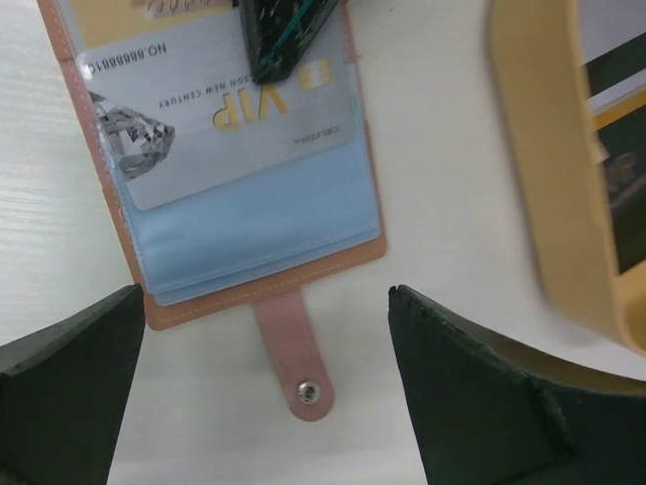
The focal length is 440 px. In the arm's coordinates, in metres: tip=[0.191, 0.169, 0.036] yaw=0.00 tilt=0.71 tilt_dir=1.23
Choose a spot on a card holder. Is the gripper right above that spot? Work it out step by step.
Card holder: at (267, 232)
Spot straight below the gripper: (250, 275)
Offset right in the picture ≈ 0.007 m
Offset up in the picture ≈ 0.017 m
Picture right, in the arm's axes = (cos(yaw), sin(yaw)) = (cos(0.00), sin(0.00)) = (1.000, 0.000)
Picture up, in the arm's axes = (-sin(yaw), cos(yaw)) = (0.000, 1.000)
Move = offset right * picture right + offset up * picture up = 0.007 * (1.000, 0.000) + 0.017 * (0.000, 1.000) = (0.007, 0.017) m
Target = tip + move = (0.191, 0.169) + (0.007, 0.017) = (0.198, 0.186) m
Distance to move = sqrt(0.007^2 + 0.017^2) = 0.018 m
Lined up (within 0.02 m)? 0.018 < 0.02, so yes
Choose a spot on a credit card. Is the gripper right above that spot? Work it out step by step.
Credit card: at (227, 131)
Spot straight below the gripper: (250, 275)
Offset right in the picture ≈ -0.008 m
Offset up in the picture ≈ 0.054 m
Picture right, in the arm's axes = (cos(yaw), sin(yaw)) = (cos(0.00), sin(0.00)) = (1.000, 0.000)
Picture up, in the arm's axes = (-sin(yaw), cos(yaw)) = (0.000, 1.000)
Move = offset right * picture right + offset up * picture up = -0.008 * (1.000, 0.000) + 0.054 * (0.000, 1.000) = (-0.008, 0.054) m
Target = tip + move = (0.191, 0.169) + (-0.008, 0.054) = (0.183, 0.223) m
Distance to move = sqrt((-0.008)^2 + 0.054^2) = 0.055 m
Lined up (within 0.02 m)? 0.055 >= 0.02, so no
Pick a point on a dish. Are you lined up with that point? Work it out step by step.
Dish: at (550, 172)
Spot straight below the gripper: (250, 275)
Offset right in the picture ≈ 0.120 m
Offset up in the picture ≈ 0.039 m
Picture right, in the arm's axes = (cos(yaw), sin(yaw)) = (cos(0.00), sin(0.00)) = (1.000, 0.000)
Picture up, in the arm's axes = (-sin(yaw), cos(yaw)) = (0.000, 1.000)
Move = offset right * picture right + offset up * picture up = 0.120 * (1.000, 0.000) + 0.039 * (0.000, 1.000) = (0.120, 0.039) m
Target = tip + move = (0.191, 0.169) + (0.120, 0.039) = (0.311, 0.208) m
Distance to move = sqrt(0.120^2 + 0.039^2) = 0.126 m
Lined up (within 0.02 m)? 0.126 >= 0.02, so no
